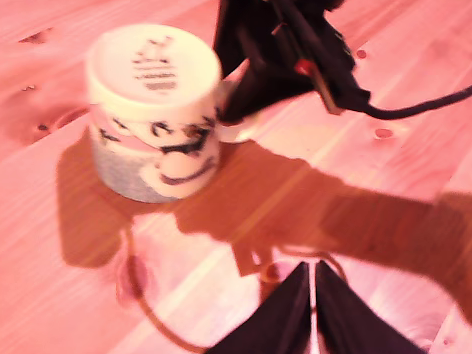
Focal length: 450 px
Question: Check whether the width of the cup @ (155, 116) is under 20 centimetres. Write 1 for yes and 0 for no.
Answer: 1

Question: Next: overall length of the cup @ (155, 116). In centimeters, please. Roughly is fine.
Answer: 11 centimetres.

